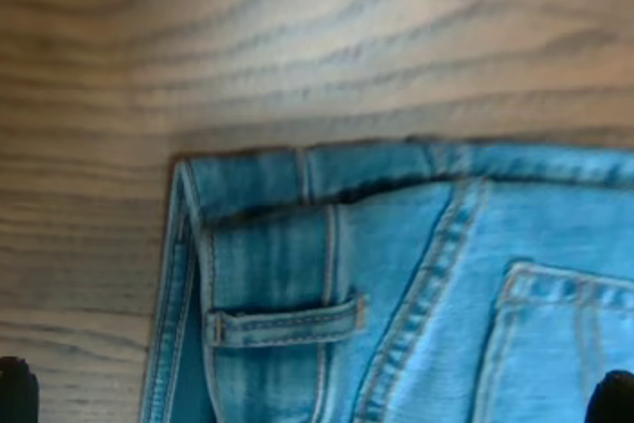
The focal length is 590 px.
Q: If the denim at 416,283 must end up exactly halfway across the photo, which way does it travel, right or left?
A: Left.
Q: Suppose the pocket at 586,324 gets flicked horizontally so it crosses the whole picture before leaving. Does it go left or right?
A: Left.
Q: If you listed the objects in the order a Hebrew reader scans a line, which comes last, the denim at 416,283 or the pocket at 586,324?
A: The denim.
